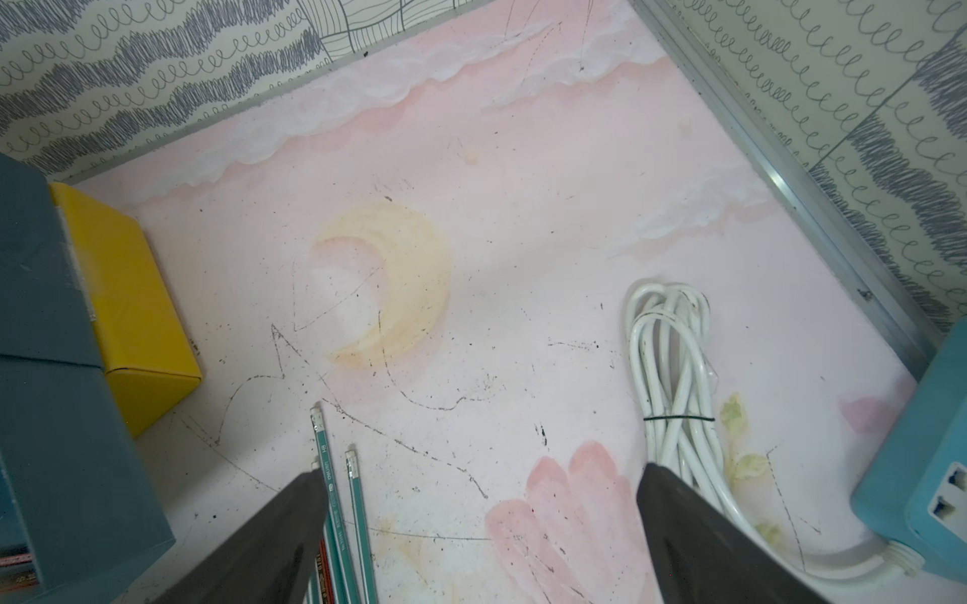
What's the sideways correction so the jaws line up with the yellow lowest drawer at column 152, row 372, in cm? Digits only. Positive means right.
-25.3
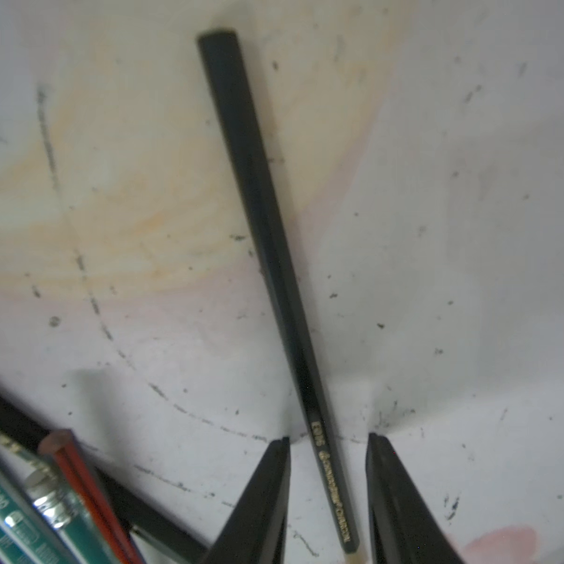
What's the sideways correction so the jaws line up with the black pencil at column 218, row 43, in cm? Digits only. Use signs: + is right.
-2.0
